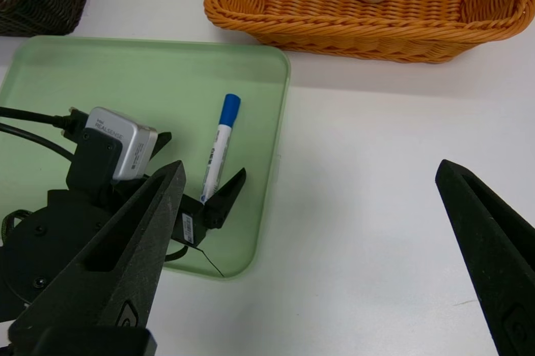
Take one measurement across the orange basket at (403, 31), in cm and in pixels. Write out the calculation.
True size ≈ 23.9 cm
Edge pixels: (245, 31), (520, 31)
Apparent size = 520 - 245 = 275 px
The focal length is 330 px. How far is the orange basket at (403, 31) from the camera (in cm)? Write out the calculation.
Distance = focal length × true size / apparent size = 330 × 23.9 / 275 = 28.7 cm
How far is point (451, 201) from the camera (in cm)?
10.3
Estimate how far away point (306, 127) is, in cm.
36.9
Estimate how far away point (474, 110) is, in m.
0.347
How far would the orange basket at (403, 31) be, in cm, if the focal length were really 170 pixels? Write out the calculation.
Distance = focal length × true size / apparent size = 170 × 23.9 / 275 = 14.8 cm
